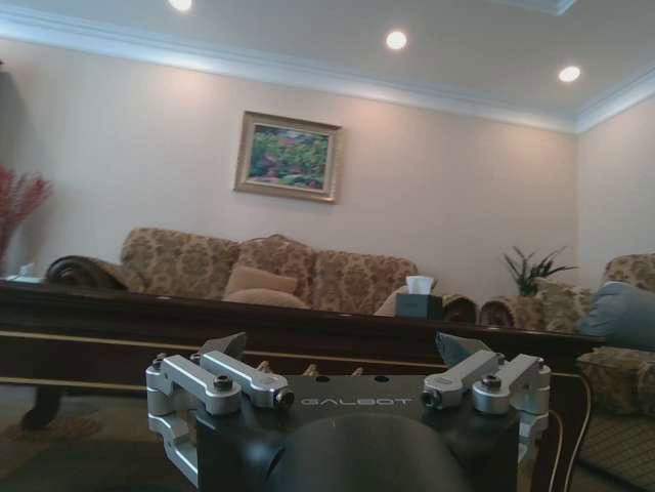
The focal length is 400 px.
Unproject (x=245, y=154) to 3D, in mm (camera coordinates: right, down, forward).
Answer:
(-608, -747, 3170)

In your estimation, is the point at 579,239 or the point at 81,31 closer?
the point at 81,31

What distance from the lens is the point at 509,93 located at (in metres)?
3.515

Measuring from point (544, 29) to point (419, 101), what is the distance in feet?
3.440

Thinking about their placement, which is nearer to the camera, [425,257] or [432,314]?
[432,314]

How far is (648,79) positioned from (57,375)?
13.410 feet

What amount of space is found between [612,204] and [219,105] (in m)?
3.284

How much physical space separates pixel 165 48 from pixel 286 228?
1742mm

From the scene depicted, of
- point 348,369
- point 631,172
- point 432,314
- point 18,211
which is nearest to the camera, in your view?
point 348,369

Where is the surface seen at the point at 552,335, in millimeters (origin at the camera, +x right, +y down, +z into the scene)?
(570, 215, 983)

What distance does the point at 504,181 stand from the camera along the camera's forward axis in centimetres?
350.1

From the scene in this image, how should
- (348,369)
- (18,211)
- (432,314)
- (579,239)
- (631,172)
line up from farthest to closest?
1. (579,239)
2. (631,172)
3. (18,211)
4. (432,314)
5. (348,369)

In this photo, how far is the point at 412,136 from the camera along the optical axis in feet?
11.256

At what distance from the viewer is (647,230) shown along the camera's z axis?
290.2cm

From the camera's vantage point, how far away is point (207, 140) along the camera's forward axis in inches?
124.10

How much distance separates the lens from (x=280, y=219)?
10.336 ft

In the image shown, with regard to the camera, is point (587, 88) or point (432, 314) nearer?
point (432, 314)

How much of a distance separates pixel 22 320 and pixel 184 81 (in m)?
2.838

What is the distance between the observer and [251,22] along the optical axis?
293.7cm

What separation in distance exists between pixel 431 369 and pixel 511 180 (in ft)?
10.021

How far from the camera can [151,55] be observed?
3.170 metres

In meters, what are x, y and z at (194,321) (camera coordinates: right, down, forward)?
(-0.276, 0.158, 0.871)

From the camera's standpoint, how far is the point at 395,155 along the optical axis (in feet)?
11.083
